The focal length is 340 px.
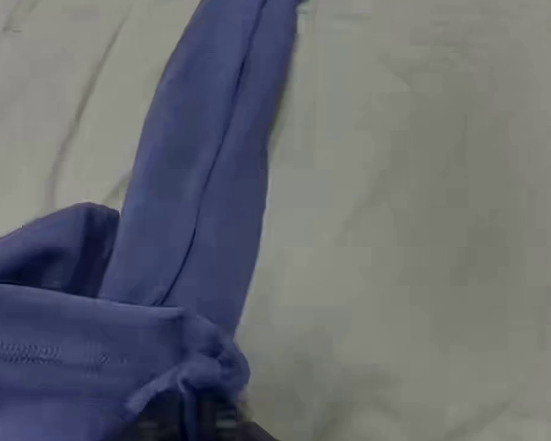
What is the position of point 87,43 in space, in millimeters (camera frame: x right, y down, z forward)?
(-124, -129, 196)

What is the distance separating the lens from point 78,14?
0.658ft

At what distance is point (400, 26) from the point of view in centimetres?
20.9

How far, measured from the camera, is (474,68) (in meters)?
0.197

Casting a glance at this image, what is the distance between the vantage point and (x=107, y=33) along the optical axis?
0.646 feet

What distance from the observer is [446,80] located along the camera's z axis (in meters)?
0.196

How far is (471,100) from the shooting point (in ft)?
0.629

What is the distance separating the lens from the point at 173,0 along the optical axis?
0.204m

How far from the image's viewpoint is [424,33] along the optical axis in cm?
20.6

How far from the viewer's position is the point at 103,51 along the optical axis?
19.4 cm
